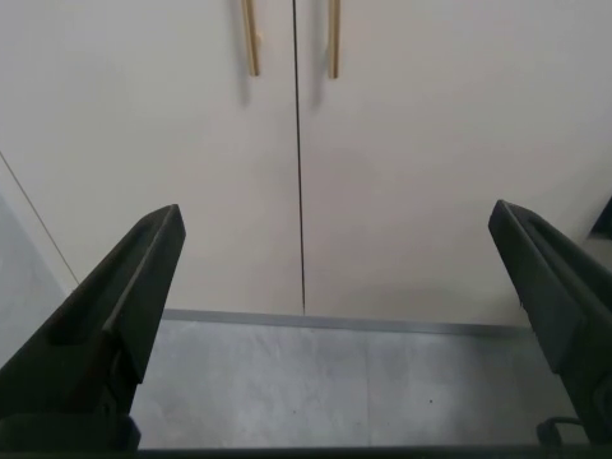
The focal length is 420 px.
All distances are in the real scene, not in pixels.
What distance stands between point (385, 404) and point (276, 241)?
0.38 meters

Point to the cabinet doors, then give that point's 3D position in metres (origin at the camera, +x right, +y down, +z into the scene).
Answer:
(413,152), at (0.130, -0.094, 0.504)

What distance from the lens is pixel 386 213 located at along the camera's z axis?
1.888 ft

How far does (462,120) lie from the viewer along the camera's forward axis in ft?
1.54

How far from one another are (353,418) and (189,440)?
0.949 ft

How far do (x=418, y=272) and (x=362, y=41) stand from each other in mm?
371

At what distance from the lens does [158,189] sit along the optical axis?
0.57 meters

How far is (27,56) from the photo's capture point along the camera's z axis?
17.78 inches

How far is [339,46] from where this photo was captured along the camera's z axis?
1.385ft

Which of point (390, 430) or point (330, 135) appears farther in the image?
point (390, 430)

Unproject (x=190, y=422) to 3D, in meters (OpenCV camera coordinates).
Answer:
(-0.207, 0.344, 0.731)

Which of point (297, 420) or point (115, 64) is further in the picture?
point (297, 420)

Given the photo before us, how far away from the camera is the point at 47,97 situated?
484mm

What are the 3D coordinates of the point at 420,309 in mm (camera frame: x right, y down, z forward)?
(199, 140, 724)

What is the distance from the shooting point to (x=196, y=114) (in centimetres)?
48.7

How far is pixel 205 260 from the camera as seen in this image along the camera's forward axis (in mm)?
669

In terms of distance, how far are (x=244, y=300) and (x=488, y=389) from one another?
490 millimetres

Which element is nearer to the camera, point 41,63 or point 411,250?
point 41,63
